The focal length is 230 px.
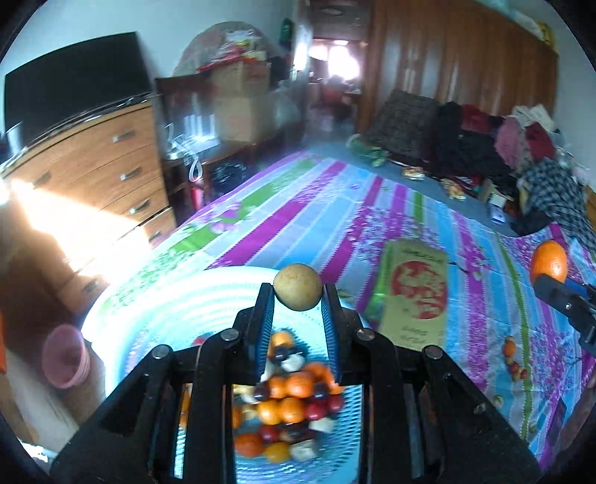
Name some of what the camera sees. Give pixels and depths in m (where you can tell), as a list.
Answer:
- dresser (97, 164)
- blue basket (157, 298): 0.273 m
- striped bedspread (335, 209): 0.712 m

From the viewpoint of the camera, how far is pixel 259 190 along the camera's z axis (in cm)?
74.1

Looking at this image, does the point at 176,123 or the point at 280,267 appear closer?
the point at 280,267

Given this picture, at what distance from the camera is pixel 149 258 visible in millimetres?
450

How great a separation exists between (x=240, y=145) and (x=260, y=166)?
0.838 ft

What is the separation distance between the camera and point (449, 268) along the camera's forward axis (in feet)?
1.833

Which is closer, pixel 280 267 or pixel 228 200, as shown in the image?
pixel 280 267

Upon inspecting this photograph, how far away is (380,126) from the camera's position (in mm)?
1690

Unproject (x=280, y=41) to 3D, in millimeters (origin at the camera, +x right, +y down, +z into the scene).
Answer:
(-152, -2136, 1829)

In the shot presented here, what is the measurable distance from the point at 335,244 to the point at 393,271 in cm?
22.8

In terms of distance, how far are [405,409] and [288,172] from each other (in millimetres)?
883

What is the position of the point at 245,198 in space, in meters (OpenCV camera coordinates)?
(-0.151, -0.117, 0.691)

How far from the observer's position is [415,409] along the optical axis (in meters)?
0.051

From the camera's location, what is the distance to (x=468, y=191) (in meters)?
1.185

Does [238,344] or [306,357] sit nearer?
[238,344]

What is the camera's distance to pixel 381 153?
1.034 metres

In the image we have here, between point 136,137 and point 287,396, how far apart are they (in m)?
1.085

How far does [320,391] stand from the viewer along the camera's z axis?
0.248 meters
